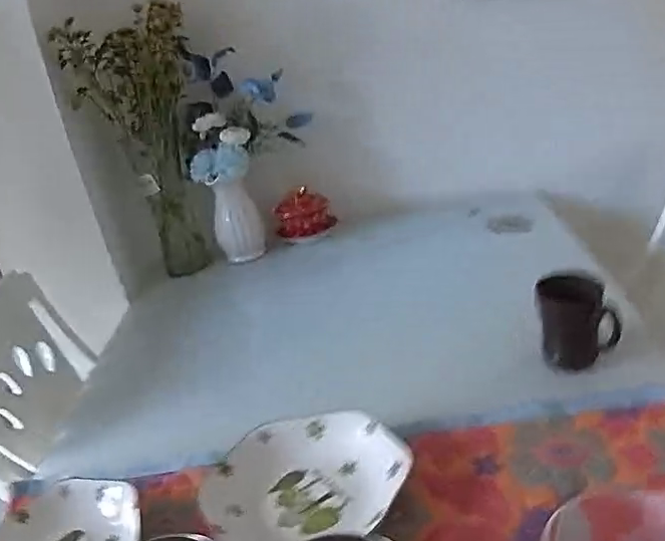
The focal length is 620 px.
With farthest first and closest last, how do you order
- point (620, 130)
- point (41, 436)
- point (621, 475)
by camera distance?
point (620, 130)
point (41, 436)
point (621, 475)

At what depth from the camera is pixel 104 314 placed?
1.102 metres

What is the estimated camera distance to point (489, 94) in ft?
3.633

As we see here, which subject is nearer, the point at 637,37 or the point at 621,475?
the point at 621,475

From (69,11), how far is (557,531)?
1.115 m

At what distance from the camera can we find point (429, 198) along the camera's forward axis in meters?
1.191

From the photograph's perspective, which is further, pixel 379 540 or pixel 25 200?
pixel 25 200

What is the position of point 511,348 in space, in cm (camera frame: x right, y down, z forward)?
(21.0, 8.8, 70.5)

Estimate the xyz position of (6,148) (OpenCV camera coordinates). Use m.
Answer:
(-0.568, -0.240, 0.974)

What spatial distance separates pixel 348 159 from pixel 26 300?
0.624 metres

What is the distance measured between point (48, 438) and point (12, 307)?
0.715 ft

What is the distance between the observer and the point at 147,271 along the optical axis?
3.804ft

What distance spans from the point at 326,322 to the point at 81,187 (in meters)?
0.503

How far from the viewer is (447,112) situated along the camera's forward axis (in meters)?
1.123

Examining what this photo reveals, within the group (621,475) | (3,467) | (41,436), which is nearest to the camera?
(621,475)

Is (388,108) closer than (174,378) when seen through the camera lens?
No

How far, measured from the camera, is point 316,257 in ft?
3.522

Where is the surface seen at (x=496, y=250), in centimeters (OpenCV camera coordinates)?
(25.8, -3.7, 95.9)

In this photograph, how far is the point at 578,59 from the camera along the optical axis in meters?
1.073

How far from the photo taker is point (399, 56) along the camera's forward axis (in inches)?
42.54

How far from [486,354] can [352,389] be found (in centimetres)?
16.4

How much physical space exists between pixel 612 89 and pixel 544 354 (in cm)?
70.2

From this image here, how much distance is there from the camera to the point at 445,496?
1.641 ft
